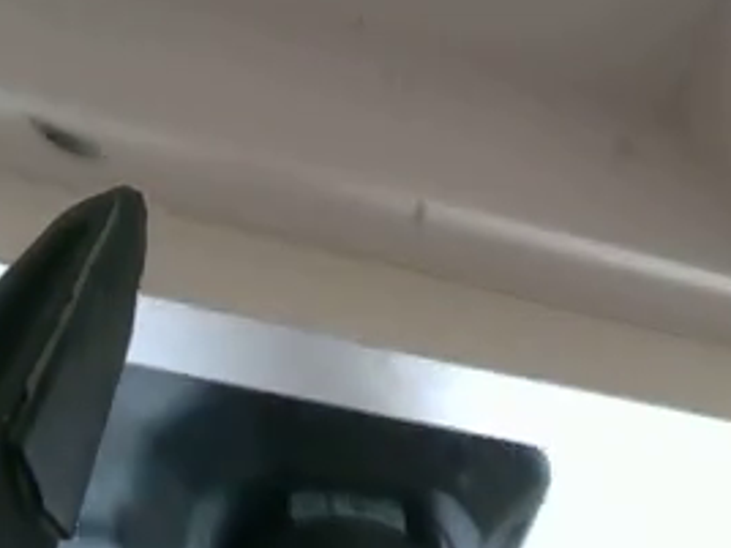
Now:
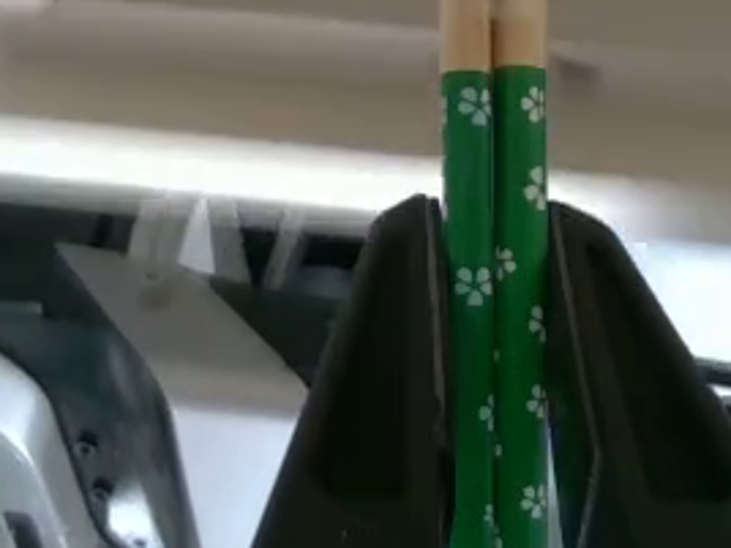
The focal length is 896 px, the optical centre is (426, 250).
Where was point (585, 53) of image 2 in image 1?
[76, 117]
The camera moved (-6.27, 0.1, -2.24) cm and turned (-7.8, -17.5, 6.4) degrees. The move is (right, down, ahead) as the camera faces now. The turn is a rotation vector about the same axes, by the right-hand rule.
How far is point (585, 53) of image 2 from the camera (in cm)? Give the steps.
In image 1: (76, 117)
Lens distortion: small
Corrected for the turn = (76, 117) rotated by (7.8, 17.5, -6.4) degrees = (342, 26)
Shift in x = 342 - 585 = -243 px
Pixels from centre = 342 - 426 = -84 px
Depth = (focal length × move right - pixels from centre × move ahead) / shift = (896 × (-6.27) - (-84) × (-2.24)) / (-243) = (-5617.92 - 188.16) / (-243) = -5806.08 / (-243) = 23.9 cm
